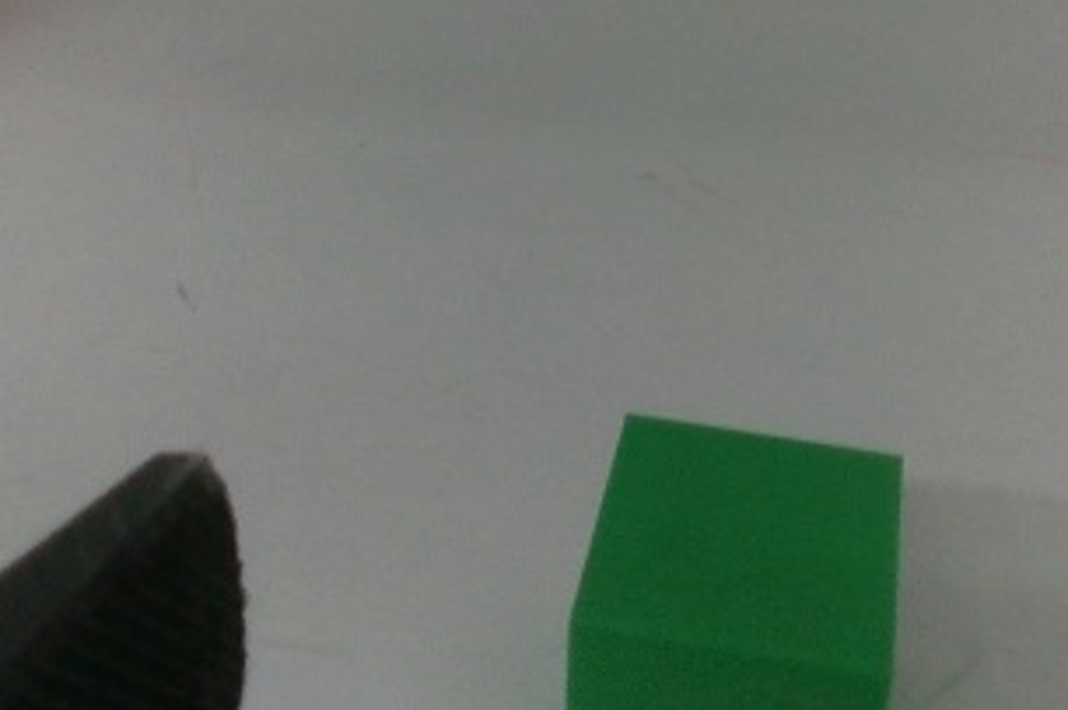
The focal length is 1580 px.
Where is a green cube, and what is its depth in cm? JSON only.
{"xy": [733, 599], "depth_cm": 24.9}
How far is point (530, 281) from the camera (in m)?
0.402
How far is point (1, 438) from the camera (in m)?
0.342
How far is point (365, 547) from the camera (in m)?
0.321
